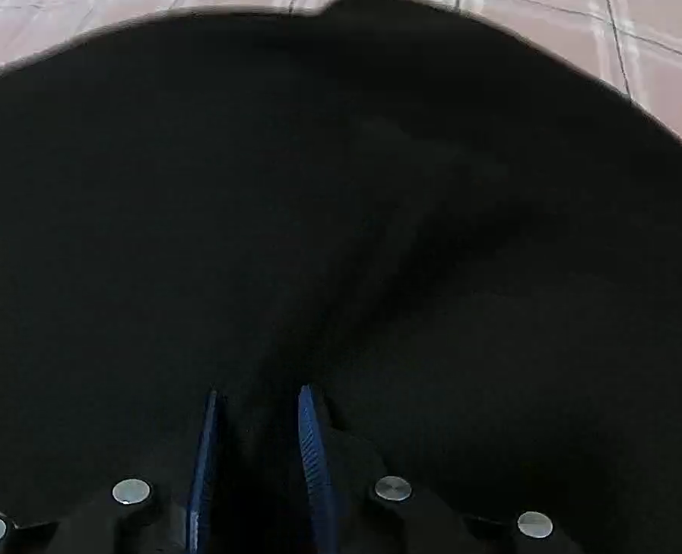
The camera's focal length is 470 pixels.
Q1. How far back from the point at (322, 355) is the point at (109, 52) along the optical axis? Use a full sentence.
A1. The point at (109, 52) is farther from the camera than the point at (322, 355) by 7.9 cm.

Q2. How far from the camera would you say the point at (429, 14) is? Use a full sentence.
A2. The camera sees the point at (429, 14) at a depth of 19.7 cm.

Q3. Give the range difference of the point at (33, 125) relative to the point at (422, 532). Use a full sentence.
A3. Relative to the camera, the point at (33, 125) is deeper than the point at (422, 532) by 14.0 cm.

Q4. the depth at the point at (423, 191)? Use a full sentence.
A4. Relative to the camera, the point at (423, 191) sits at a depth of 15.4 cm.

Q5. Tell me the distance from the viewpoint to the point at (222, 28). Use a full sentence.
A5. Seen from the camera, the point at (222, 28) lies at a depth of 20.5 cm.

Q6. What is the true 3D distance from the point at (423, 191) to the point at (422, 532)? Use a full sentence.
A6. The distance from the point at (423, 191) to the point at (422, 532) is 11.1 cm.

